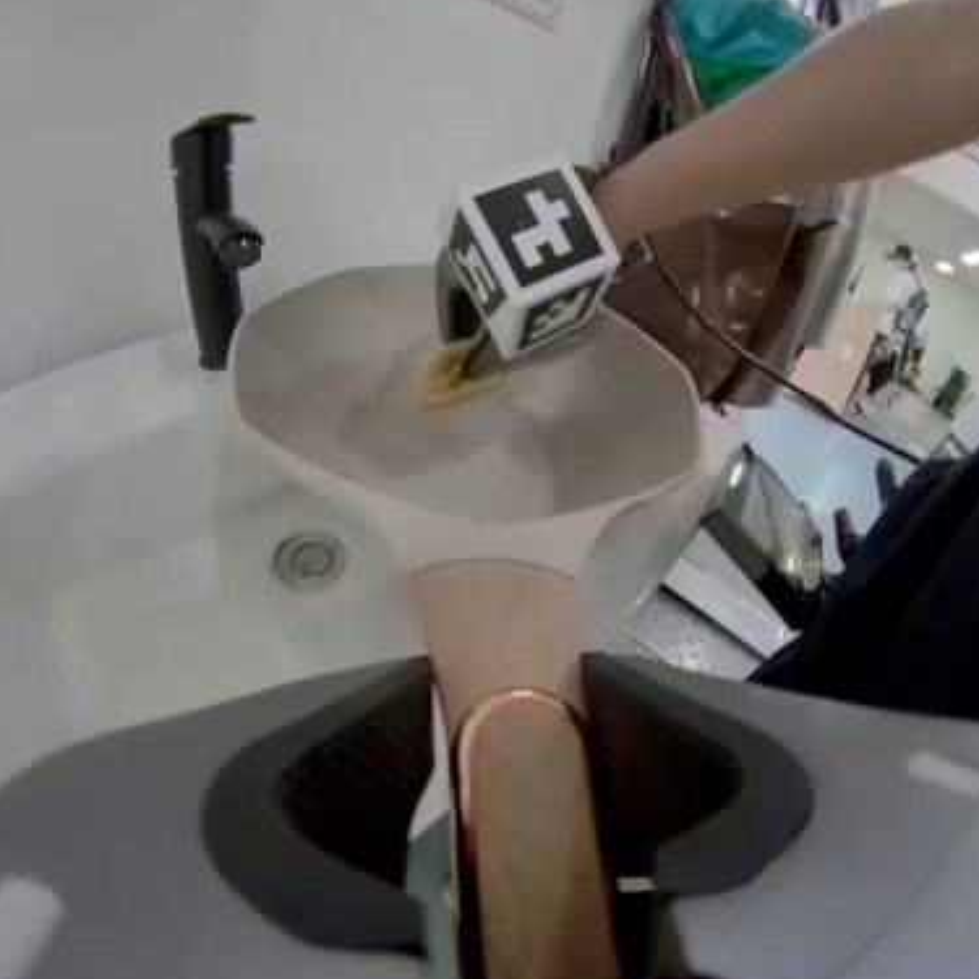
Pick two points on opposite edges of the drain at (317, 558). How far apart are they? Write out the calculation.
True size ≈ 6.6 cm
Edge pixels: (272, 568), (347, 553)
Size in the image = √((347 − 272)² + (568 − 553)²) = 76 px
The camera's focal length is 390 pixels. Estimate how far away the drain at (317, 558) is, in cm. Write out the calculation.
Depth = focal length × true size ÷ size in the image = 390 × 6.6 ÷ 76 = 33.9 cm
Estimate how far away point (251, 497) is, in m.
0.33
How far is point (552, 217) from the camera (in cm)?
17.2
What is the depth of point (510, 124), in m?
0.41
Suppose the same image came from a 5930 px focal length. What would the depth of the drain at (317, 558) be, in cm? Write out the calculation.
Depth = focal length × true size ÷ size in the image = 5930 × 6.6 ÷ 76 = 515.0 cm
